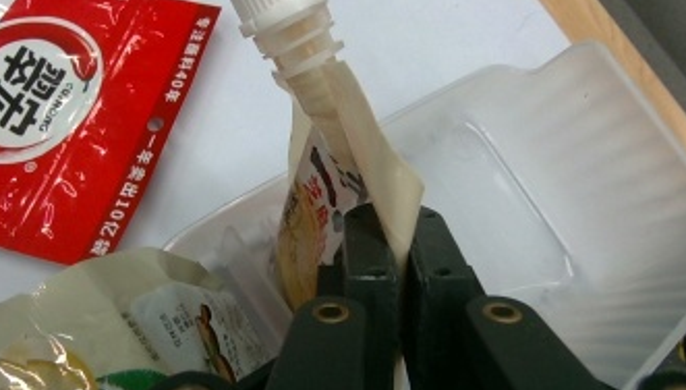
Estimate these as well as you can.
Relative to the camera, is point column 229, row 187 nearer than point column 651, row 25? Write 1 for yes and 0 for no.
1
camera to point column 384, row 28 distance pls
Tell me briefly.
The camera is 301 mm from point column 384, row 28.
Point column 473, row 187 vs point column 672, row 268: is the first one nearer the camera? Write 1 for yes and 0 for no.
0
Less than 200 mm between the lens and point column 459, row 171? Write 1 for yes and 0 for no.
0
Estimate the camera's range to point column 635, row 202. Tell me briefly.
The depth is 236 mm.
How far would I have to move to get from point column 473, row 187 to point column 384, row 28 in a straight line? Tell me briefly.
Best guess: 120 mm.
